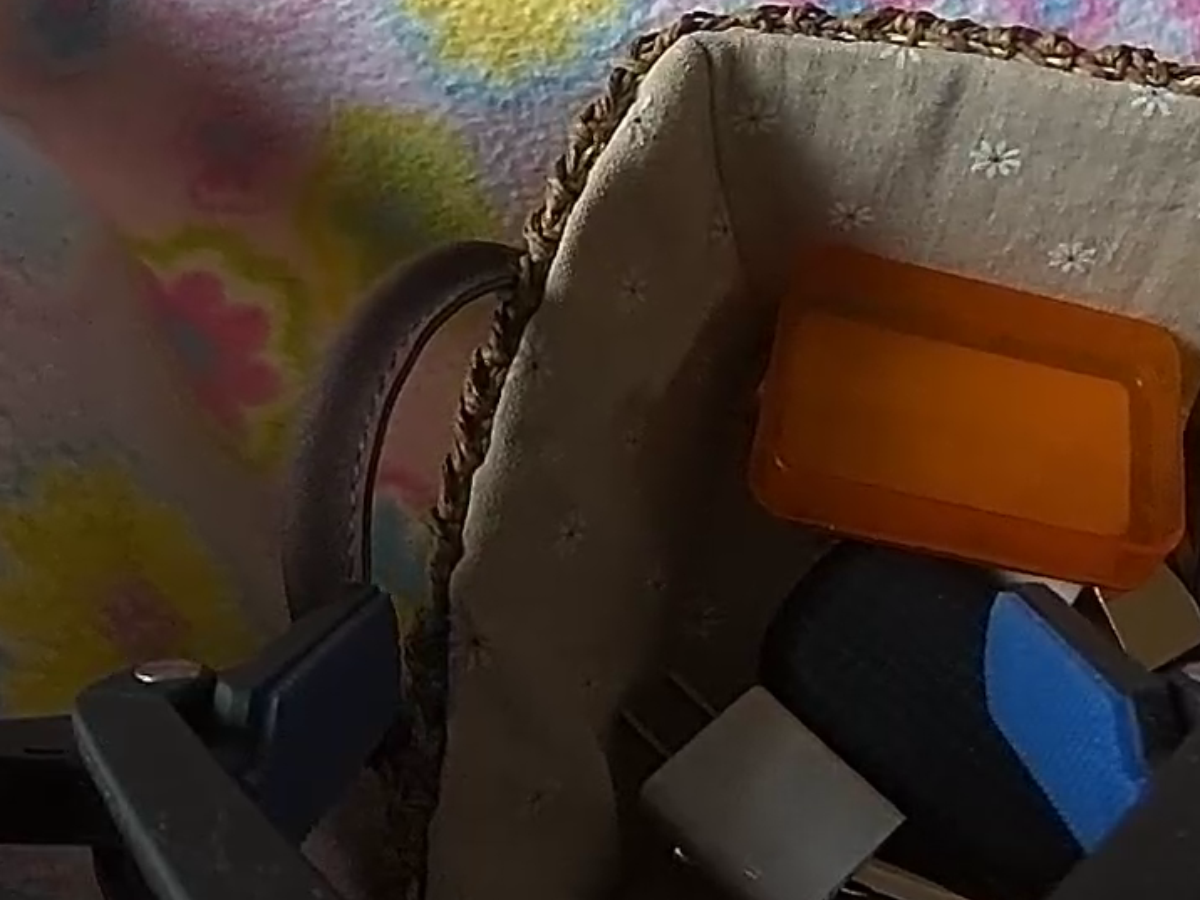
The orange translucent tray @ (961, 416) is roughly 5.7 centimetres across.
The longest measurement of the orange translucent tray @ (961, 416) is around 8.9 centimetres.
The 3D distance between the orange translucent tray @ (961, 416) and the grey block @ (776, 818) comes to 8.8 centimetres.
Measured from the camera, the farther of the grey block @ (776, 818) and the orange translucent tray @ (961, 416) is the orange translucent tray.
